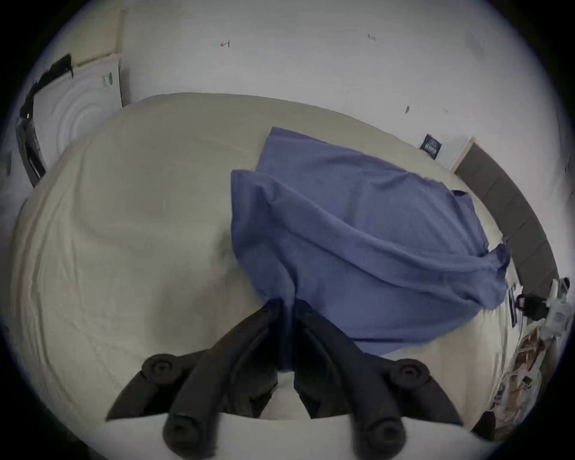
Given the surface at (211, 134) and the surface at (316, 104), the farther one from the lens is the surface at (316, 104).
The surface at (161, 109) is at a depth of 0.348 metres.
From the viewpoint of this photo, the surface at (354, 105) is 0.661 metres away.
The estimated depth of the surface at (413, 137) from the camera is 0.739 metres.
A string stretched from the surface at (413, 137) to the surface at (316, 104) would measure 0.620 metres.
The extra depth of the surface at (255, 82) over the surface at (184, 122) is 0.308 metres.
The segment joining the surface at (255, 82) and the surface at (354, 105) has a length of 0.496 metres.
